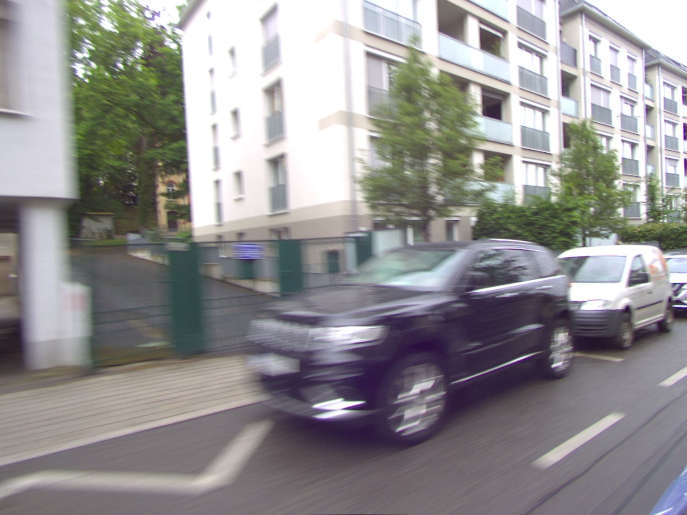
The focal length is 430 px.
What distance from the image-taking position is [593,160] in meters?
15.8

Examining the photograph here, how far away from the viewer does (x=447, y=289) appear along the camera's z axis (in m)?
4.04

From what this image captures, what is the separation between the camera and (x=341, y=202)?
1375 centimetres

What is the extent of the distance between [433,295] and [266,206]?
48.5 ft

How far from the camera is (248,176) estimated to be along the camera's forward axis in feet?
63.0

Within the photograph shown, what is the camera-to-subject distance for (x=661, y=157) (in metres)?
30.6

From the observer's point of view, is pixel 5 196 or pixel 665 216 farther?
pixel 665 216

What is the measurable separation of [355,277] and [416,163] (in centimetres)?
696

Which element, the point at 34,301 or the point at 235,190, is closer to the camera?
the point at 34,301

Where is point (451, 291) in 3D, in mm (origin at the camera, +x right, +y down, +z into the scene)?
(1040, 316, 4086)

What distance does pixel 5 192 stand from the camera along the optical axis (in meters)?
7.37

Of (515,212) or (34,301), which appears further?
(515,212)

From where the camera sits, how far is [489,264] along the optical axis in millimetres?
5184

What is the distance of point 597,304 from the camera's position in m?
6.96

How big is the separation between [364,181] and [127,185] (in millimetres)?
78064

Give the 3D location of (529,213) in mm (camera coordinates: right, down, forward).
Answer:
(6664, -1514, 14988)

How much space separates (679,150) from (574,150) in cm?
2468

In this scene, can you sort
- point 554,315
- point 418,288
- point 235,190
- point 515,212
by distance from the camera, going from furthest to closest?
point 235,190 > point 515,212 > point 554,315 > point 418,288

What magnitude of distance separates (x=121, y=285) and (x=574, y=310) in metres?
6.21

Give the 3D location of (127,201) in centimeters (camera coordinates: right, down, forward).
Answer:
(-3923, -989, 7895)

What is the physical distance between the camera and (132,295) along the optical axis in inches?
234

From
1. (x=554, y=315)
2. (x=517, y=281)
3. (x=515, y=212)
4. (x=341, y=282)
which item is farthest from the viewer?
(x=515, y=212)

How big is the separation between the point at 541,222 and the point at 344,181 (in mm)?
7012
